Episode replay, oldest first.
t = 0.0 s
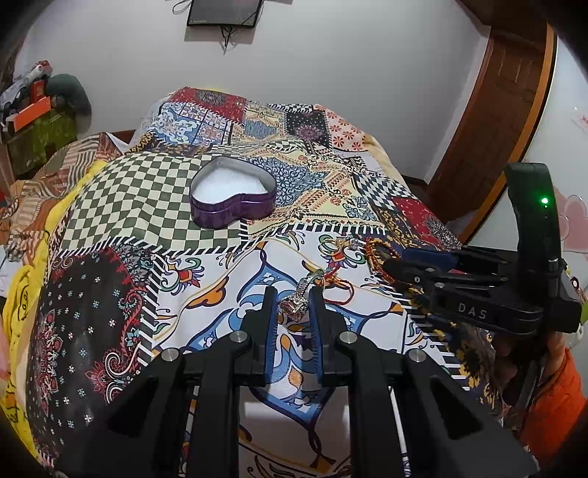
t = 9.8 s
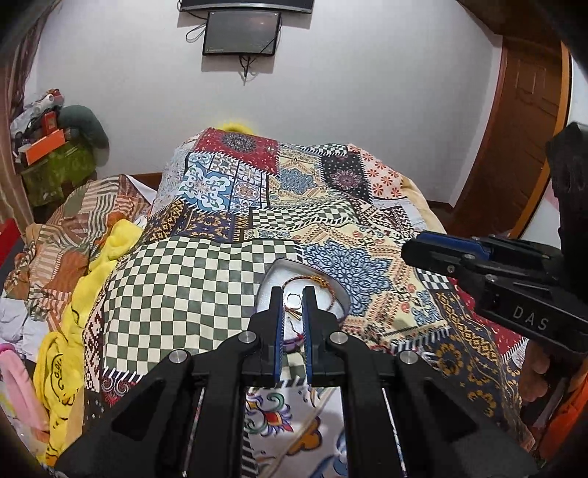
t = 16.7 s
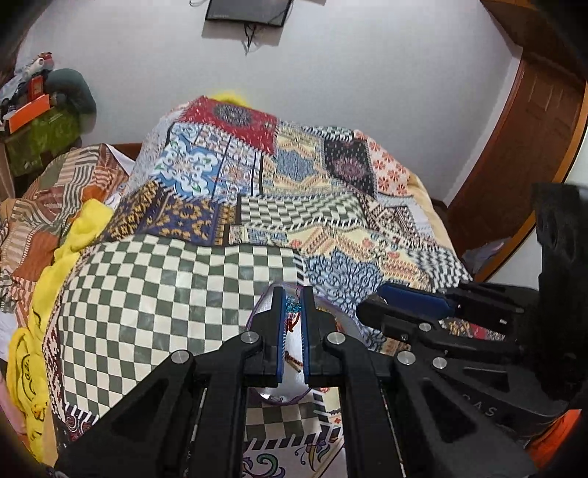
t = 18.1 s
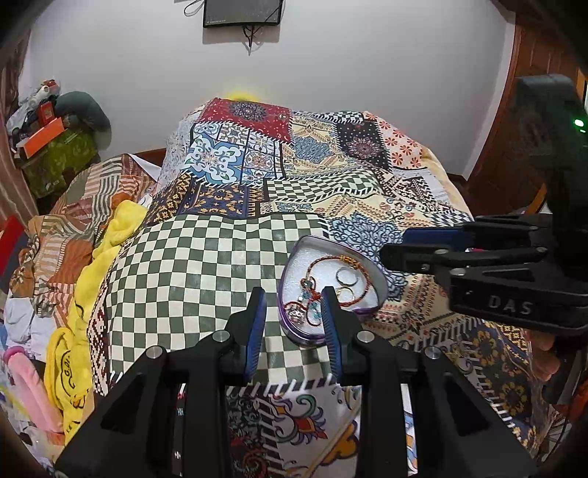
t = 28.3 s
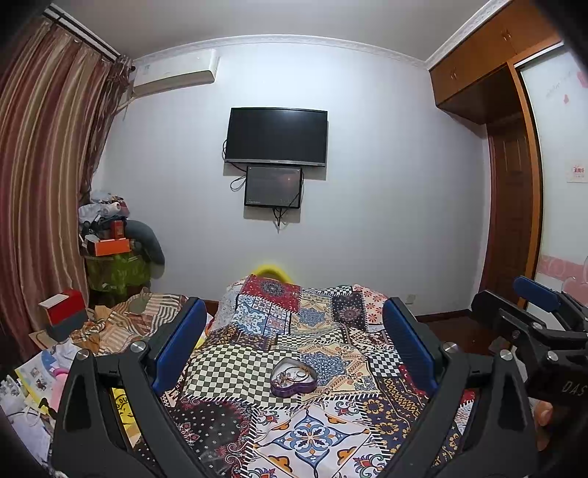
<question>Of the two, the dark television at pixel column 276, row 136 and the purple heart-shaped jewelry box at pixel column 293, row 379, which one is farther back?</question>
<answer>the dark television</answer>
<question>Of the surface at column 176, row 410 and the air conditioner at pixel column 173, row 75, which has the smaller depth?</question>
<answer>the surface at column 176, row 410</answer>
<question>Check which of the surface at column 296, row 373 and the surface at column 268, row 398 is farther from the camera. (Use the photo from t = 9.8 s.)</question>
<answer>the surface at column 296, row 373</answer>
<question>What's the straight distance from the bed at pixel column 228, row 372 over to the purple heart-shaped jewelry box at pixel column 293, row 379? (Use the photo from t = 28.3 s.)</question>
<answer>0.144 metres</answer>
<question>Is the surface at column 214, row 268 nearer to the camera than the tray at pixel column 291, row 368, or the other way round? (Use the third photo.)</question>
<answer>the tray at pixel column 291, row 368</answer>
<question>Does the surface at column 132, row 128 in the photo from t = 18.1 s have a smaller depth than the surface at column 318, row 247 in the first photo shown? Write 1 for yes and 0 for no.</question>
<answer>0</answer>
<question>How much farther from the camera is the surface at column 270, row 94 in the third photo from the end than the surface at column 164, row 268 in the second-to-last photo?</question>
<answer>0.889 metres</answer>
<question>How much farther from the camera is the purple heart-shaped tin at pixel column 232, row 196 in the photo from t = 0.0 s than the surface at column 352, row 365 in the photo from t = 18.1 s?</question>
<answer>0.153 metres</answer>
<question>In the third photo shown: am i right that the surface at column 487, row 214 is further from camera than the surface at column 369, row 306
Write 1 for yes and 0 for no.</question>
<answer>1</answer>
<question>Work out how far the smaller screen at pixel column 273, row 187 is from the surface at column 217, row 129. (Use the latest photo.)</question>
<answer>0.667 metres</answer>
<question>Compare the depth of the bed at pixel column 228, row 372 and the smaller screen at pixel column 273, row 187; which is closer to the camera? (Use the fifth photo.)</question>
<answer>the bed</answer>
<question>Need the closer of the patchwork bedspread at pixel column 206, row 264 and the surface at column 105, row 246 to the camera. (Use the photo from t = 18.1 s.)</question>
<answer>the patchwork bedspread at pixel column 206, row 264</answer>
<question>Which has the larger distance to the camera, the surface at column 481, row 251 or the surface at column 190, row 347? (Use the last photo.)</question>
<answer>the surface at column 481, row 251</answer>
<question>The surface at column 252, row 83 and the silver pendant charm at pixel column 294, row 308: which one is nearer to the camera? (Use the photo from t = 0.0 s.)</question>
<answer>the silver pendant charm at pixel column 294, row 308</answer>
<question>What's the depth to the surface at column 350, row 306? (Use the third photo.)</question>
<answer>0.227 metres</answer>
